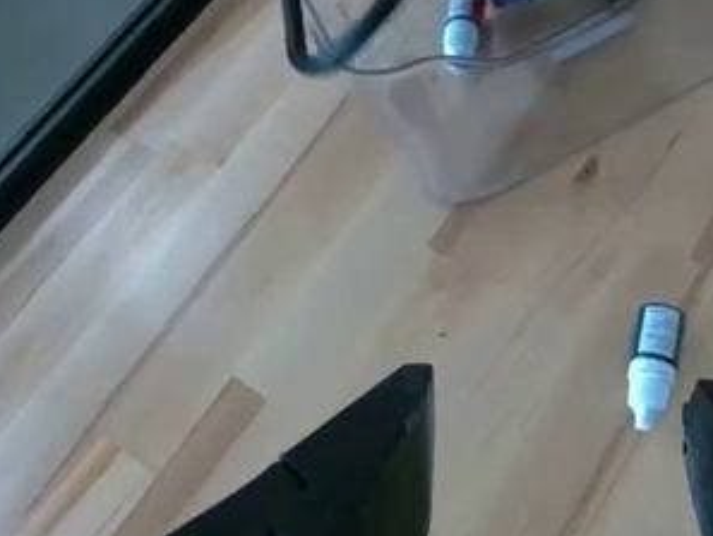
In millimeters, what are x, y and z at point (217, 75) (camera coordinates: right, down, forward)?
(-77, -111, 468)

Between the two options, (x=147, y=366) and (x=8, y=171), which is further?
(x=8, y=171)

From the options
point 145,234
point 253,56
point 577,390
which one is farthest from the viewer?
point 253,56

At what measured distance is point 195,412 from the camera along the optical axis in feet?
1.200

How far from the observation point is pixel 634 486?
27.7 cm

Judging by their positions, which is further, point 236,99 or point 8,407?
point 236,99

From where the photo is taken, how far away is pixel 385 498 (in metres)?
0.074

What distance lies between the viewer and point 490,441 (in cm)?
30.7

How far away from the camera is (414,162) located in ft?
1.269

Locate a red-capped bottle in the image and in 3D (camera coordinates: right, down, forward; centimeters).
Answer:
(471, 3), at (6.0, -13.6, 39.7)

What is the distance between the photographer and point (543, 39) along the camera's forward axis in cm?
39.4

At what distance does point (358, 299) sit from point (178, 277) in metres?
0.099

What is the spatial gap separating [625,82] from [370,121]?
0.431 feet

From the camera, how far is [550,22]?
39.7 cm

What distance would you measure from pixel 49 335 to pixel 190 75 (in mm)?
166

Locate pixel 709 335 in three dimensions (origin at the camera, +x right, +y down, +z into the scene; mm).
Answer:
(141, 27, 292)

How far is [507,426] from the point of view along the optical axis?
30.7 cm

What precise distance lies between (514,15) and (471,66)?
4.3 cm
